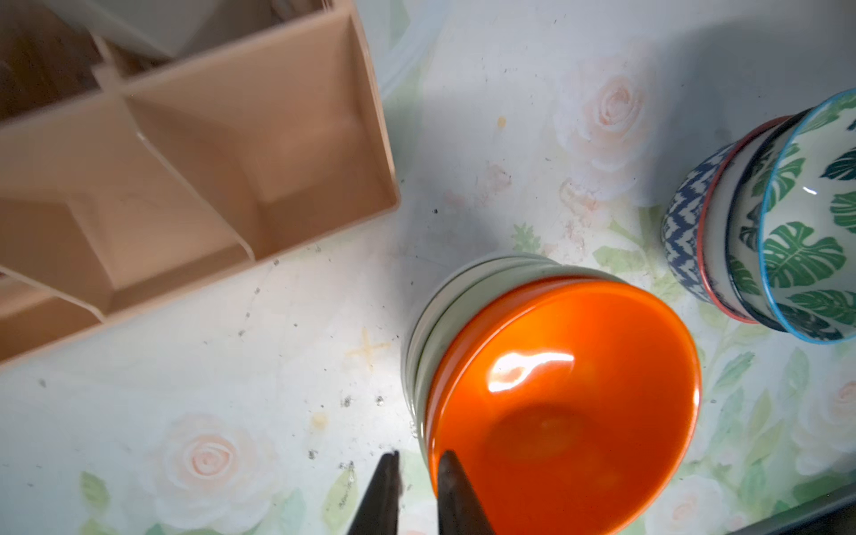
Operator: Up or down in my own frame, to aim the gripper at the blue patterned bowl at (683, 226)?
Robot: Up.
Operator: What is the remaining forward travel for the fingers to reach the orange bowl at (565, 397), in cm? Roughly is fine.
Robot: About 4 centimeters.
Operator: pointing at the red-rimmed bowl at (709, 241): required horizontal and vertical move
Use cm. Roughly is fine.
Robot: 17 centimeters to the right and 3 centimeters up.
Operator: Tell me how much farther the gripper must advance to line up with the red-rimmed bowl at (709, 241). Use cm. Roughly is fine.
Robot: About 10 centimeters.
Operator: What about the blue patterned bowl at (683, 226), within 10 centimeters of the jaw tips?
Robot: Nope.
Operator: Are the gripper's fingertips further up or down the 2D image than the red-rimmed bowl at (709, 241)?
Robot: Down.
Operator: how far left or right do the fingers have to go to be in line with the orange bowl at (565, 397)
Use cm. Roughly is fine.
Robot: 7 centimeters to the right.
